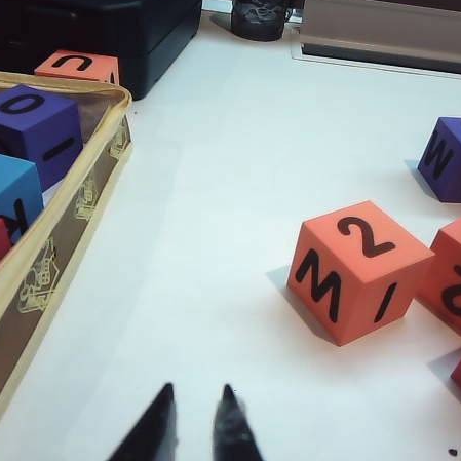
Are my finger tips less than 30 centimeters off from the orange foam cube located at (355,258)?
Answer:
yep
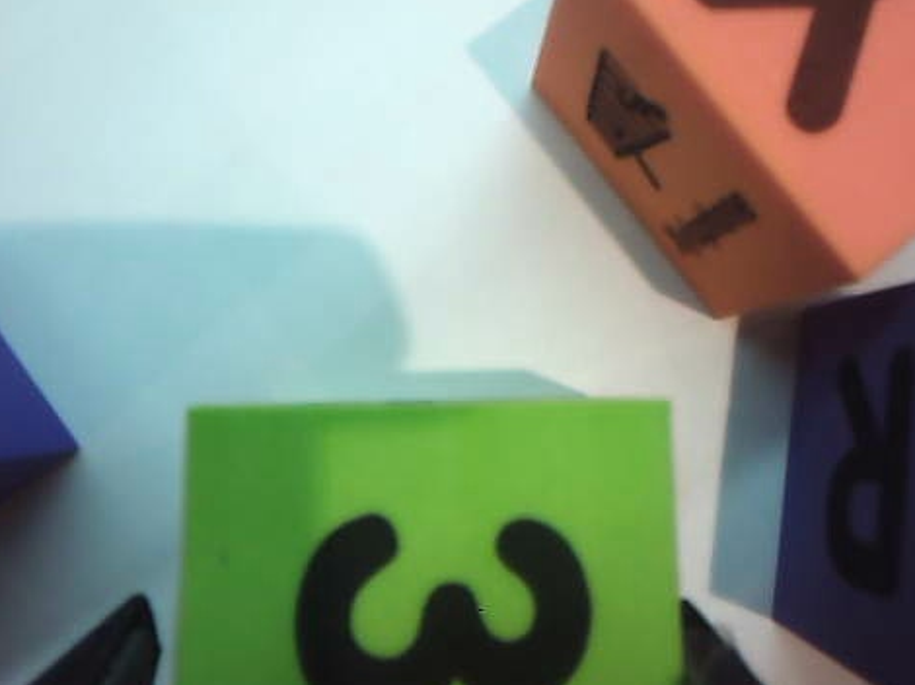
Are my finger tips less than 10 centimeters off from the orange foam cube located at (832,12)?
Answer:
yep
